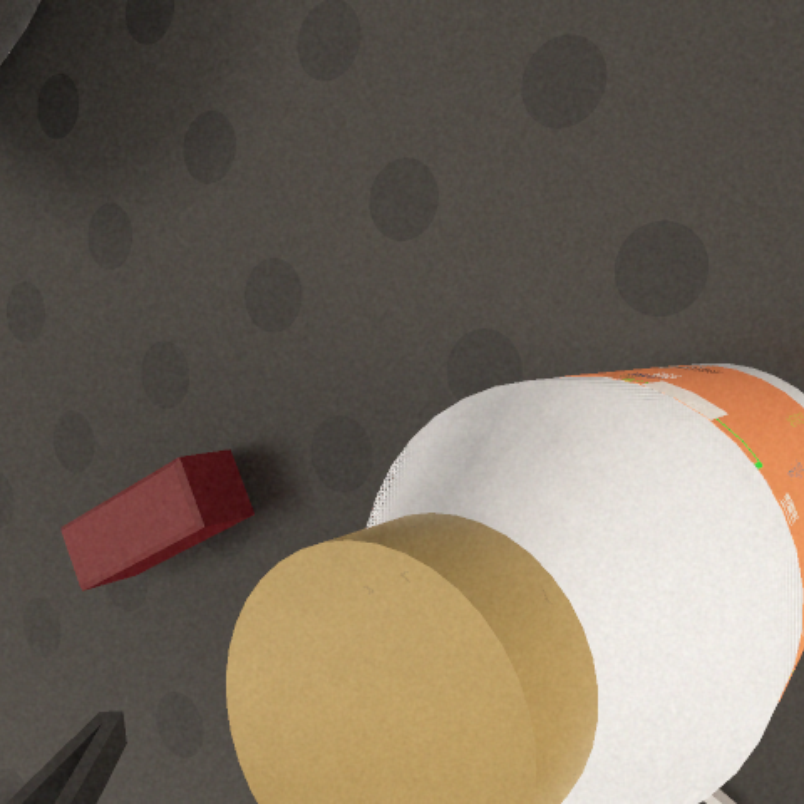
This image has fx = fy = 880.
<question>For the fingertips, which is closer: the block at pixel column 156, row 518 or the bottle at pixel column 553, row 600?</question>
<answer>the bottle</answer>
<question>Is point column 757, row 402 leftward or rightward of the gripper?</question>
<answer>right</answer>
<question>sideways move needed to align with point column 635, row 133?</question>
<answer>0.031 m right</answer>
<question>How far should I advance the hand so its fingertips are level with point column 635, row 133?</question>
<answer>0.088 m</answer>
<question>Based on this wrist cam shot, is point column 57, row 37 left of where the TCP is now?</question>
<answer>yes</answer>
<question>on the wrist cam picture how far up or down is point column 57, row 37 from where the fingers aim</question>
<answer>0.105 m up</answer>
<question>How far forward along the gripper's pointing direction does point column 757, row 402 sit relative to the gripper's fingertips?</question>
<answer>0.026 m</answer>
